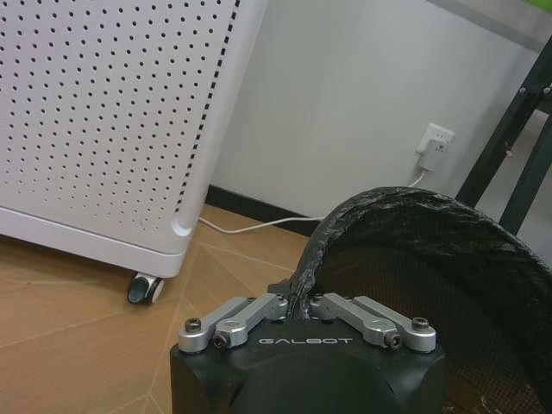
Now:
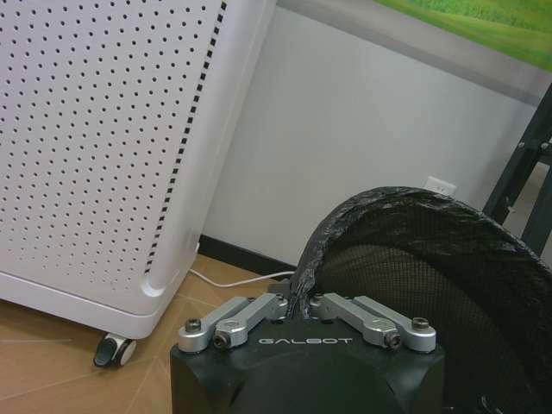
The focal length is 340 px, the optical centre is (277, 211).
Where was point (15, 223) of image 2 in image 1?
[38, 163]
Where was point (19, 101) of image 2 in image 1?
[36, 28]
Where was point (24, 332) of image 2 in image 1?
[52, 274]
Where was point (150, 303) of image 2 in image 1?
[179, 242]
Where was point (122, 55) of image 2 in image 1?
out of view
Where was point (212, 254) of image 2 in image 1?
[216, 203]
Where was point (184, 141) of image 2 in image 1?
[214, 75]
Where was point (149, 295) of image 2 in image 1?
[178, 234]
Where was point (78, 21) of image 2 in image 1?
out of view
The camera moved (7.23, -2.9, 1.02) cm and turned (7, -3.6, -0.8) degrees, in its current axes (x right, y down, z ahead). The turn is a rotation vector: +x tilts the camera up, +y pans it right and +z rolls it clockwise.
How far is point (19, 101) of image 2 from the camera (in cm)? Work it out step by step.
Match in image 1: (36, 28)
Lens distortion: small
With the camera's turn undone = (36, 28) rotated by (-7, 3.6, 0.8) degrees = (81, 82)
Shift in x = 81 - 19 = 62 px
Pixels from centre = 81 - 277 = -196 px
Depth = (focal length * move right - pixels from centre * move ahead) / shift = (340 * 7.23 - (-196) * 1.02) / 62 = (2458.2 - (-199.92)) / 62 = 2658.12 / 62 = 42.9 cm
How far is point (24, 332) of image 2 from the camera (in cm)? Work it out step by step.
Match in image 1: (52, 274)
Lens distortion: small
With the camera's turn undone = (52, 274) rotated by (-7, 3.6, 0.8) degrees = (74, 312)
Shift in x = 74 - 24 = 50 px
Pixels from centre = 74 - 277 = -203 px
Depth = (focal length * move right - pixels from centre * move ahead) / shift = (340 * 7.23 - (-203) * 1.02) / 50 = (2458.2 - (-207.06)) / 50 = 2665.26 / 50 = 53.3 cm
